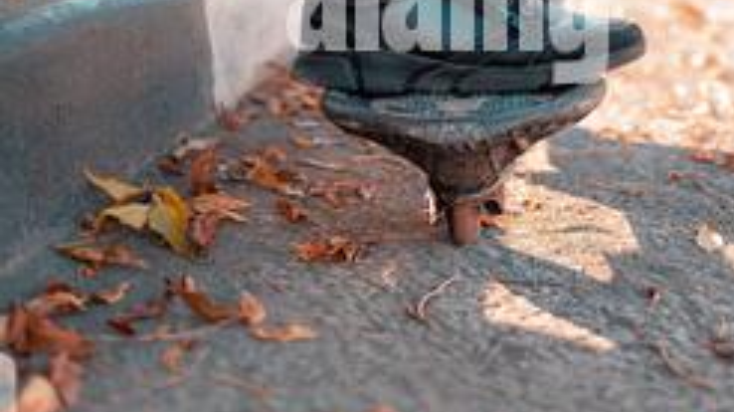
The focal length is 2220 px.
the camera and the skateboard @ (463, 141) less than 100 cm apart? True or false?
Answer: false
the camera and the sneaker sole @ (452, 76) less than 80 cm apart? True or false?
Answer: false
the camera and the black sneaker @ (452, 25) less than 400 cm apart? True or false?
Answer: true
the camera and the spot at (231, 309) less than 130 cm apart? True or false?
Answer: false
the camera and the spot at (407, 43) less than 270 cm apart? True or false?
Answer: true
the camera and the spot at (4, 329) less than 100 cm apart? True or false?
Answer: false
